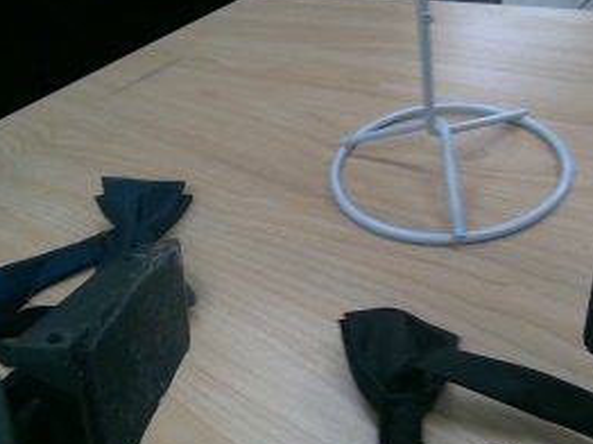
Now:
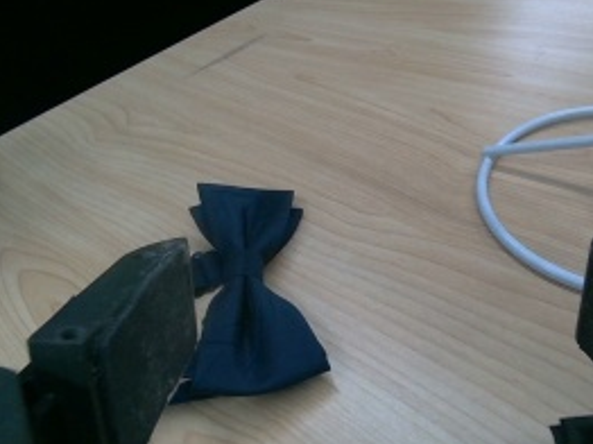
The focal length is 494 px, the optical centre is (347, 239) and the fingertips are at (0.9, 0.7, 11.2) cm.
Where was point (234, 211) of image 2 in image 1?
[131, 198]
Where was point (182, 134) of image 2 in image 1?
[99, 144]
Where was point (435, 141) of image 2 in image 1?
[307, 138]
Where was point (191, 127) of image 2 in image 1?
[107, 138]
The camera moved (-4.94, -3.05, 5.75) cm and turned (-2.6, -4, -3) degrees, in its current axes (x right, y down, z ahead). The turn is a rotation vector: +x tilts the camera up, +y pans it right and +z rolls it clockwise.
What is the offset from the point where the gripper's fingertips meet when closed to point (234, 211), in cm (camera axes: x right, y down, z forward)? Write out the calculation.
Same point in image 1: (131, 198)
Lens distortion: small
With the camera's turn undone = (131, 198) rotated by (2.6, 4, 3) degrees = (173, 167)
Shift in x = 173 - 234 = -61 px
Pixels from centre = 173 - 347 = -174 px
Depth = (focal length × move right - pixels from centre × move ahead) / shift = (494 × (-4.94) - (-174) × 5.75) / (-61) = (-2440.36 - (-1000.5)) / (-61) = -1439.86 / (-61) = 23.6 cm
Right of the camera = (x - centre x) × depth / focal length = (234 - 347) × 23.6 / 494 = -5.4 cm
Down from the camera = (y - centre y) × depth / focal length = (211 - 239) × 23.6 / 494 = -1.3 cm
Offset = (right, down, depth) - fingertips = (-5.4, -1.3, 23.6) - (0.9, 0.7, 11.2) = (-6.3, -2.0, 12.4) cm
Between the fingers? no
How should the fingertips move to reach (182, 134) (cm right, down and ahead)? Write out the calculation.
Same point in image 1: (99, 144)
Lens distortion: small
With the camera's turn undone = (99, 144) rotated by (2.6, 4, 3) degrees = (144, 112)
Shift in x = 144 - 182 = -38 px
Pixels from centre = 144 - 347 = -203 px
Depth = (focal length × move right - pixels from centre × move ahead) / shift = (494 × (-4.94) - (-203) × 5.75) / (-38) = (-2440.36 - (-1167.25)) / (-38) = -1273.11 / (-38) = 33.5 cm
Right of the camera = (x - centre x) × depth / focal length = (182 - 347) × 33.5 / 494 = -11.2 cm
Down from the camera = (y - centre y) × depth / focal length = (134 - 239) × 33.5 / 494 = -7.1 cm
Offset = (right, down, depth) - fingertips = (-11.2, -7.1, 33.5) - (0.9, 0.7, 11.2) = (-12.1, -7.8, 22.3) cm
Between the fingers? no
